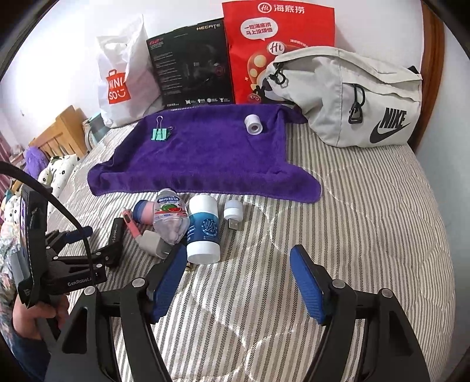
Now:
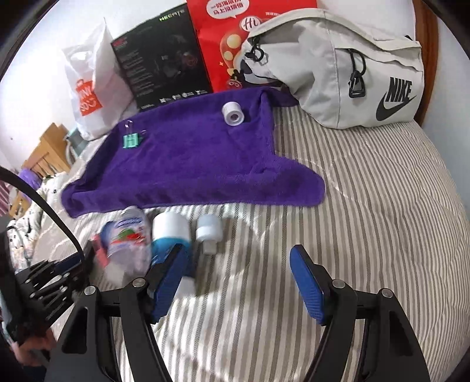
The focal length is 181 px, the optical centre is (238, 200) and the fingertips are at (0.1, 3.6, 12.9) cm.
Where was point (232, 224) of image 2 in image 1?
[250, 210]
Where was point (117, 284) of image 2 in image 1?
[150, 250]
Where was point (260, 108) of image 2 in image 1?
[276, 123]
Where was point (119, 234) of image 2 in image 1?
[162, 207]
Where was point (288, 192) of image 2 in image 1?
[294, 190]
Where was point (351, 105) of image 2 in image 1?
[349, 129]
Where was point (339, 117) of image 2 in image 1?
[339, 138]
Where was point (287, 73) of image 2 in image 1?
[301, 97]
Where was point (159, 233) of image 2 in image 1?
[196, 209]
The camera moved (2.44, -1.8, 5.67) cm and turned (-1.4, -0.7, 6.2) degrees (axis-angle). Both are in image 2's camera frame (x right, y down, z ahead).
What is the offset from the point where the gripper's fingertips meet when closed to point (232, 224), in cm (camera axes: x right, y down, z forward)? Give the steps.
Match in image 1: (250, 210)
Lens distortion: small
Corrected for the turn = (250, 210) rotated by (1.4, 0.7, -6.2) degrees = (253, 204)
Disparity in x = 253 - 232 = 21 px
Pixels from centre = 253 - 238 = 15 px
Depth = (focal length * move right - pixels from centre * move ahead) / disparity = (181 * 2.44 - 15 * 5.67) / 21 = (441.64 - 85.05) / 21 = 356.59 / 21 = 17.0 cm
Right of the camera = (x - centre x) * depth / focal length = (232 - 238) * 17.0 / 181 = -0.6 cm
Down from the camera = (y - centre y) * depth / focal length = (224 - 200) * 17.0 / 181 = 2.3 cm
From the fingertips = (right, down, depth) - fingertips = (-0.6, 2.3, 17.0) - (0.1, 3.6, 12.9) = (-0.7, -1.3, 4.1) cm
Between the fingers? no
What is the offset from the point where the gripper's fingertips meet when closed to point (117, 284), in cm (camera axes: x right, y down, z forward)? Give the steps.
Match in image 1: (150, 250)
Lens distortion: too large to triangulate
Estimated depth ≈ 13.1 cm
Right of the camera ≈ -11.7 cm
Down from the camera ≈ 8.1 cm
From the fingertips = (right, down, depth) - fingertips = (-11.7, 8.1, 13.1) - (0.1, 3.6, 12.9) = (-11.8, 4.5, 0.2) cm
Between the fingers? no
